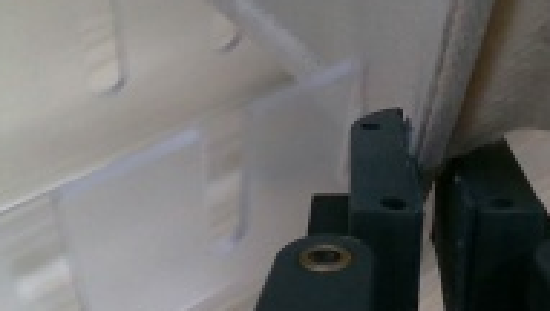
1. Compared with pixel (177,15), is pixel (516,269) closer to the camera? Return a boolean.
True
2. Estimate the distance between the camera and pixel (179,243). Answer in centimetres. Number only.
13.6
3. How far apart are pixel (488,188) and pixel (410,61) in real space, point to point in centimetres? Number only.
4.1
4. depth from camera for pixel (488,188)
Answer in centimetres. Number only.
8.4
5. Does pixel (156,116) appear closer to the camera than pixel (168,237) in this picture? Return a boolean.
False
6. distance camera pixel (410,61)
Answer in centimetres. Number only.
11.7
7. Pixel (177,15) and pixel (156,116): distance in centimetres? Number only.
3.5
